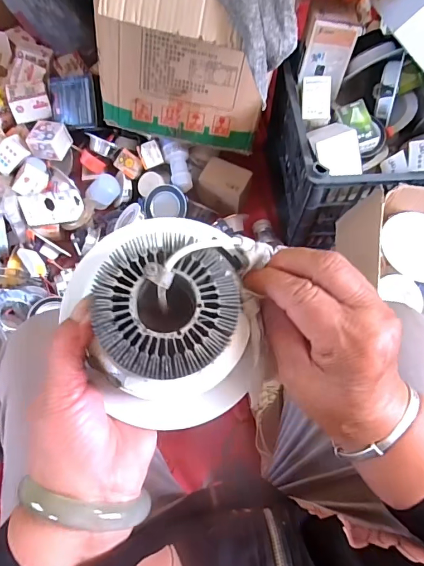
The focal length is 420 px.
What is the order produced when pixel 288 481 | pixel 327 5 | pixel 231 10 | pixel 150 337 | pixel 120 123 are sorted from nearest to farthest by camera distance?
pixel 150 337 → pixel 288 481 → pixel 231 10 → pixel 327 5 → pixel 120 123

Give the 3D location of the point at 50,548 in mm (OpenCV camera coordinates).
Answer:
(-87, 143, 226)

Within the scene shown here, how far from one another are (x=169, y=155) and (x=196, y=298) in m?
0.783

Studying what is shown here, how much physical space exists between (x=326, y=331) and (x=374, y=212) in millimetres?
560

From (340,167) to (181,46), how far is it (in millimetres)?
353

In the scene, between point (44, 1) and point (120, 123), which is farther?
point (44, 1)

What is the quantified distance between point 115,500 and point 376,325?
172 millimetres

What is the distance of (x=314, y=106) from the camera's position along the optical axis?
76.9 centimetres

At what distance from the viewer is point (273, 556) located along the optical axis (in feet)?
0.766

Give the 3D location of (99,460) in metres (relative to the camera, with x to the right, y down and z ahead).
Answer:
(-0.062, 0.097, 0.231)

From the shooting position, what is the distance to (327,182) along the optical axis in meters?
0.723

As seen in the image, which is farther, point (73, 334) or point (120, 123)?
point (120, 123)

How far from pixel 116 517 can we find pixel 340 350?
0.159m

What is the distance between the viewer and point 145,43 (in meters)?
0.747

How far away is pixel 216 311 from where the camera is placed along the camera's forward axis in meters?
0.221

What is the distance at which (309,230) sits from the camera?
87.4cm

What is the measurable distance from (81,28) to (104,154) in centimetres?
37.3

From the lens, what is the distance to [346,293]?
221 mm

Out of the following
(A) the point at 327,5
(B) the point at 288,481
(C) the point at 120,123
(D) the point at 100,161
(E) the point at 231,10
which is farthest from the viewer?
(D) the point at 100,161

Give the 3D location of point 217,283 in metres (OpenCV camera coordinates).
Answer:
(0.003, 0.000, 0.225)

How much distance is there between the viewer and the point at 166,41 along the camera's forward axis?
742 mm

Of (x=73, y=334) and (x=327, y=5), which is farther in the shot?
(x=327, y=5)

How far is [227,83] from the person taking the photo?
79.3 centimetres
